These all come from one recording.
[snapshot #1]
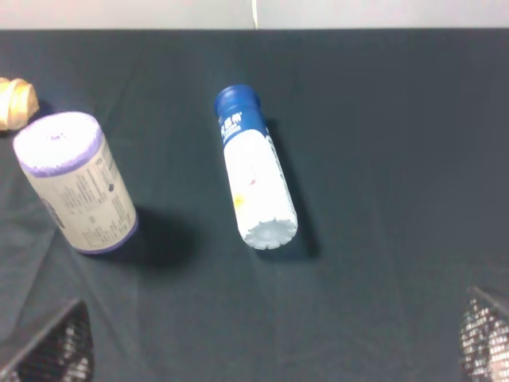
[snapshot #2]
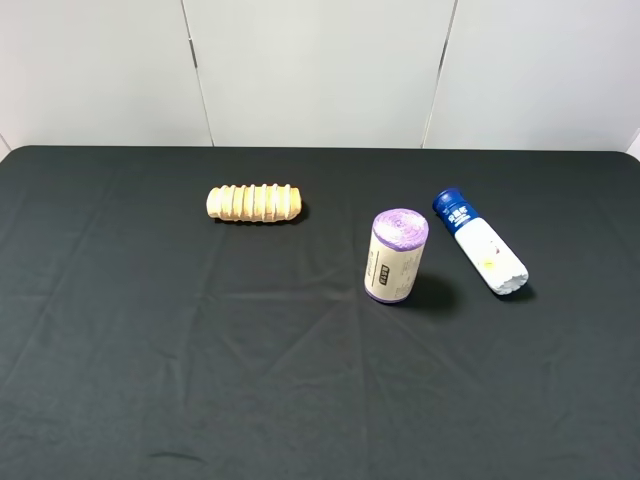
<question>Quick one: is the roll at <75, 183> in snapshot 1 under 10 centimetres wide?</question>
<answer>yes</answer>
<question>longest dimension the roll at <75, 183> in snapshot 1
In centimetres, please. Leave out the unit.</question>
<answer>12.7</answer>
